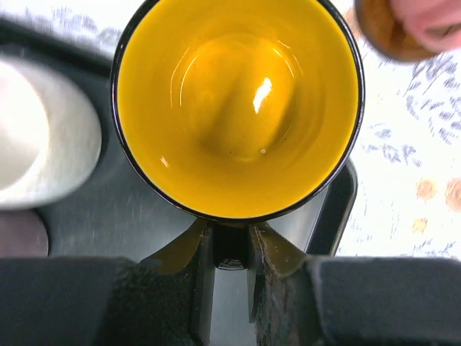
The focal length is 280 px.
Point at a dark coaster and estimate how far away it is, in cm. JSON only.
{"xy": [23, 232], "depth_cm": 20.5}
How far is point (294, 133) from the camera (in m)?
0.132
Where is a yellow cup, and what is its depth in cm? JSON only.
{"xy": [238, 94], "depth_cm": 14.1}
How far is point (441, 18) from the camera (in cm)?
22.2
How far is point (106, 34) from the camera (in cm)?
23.4
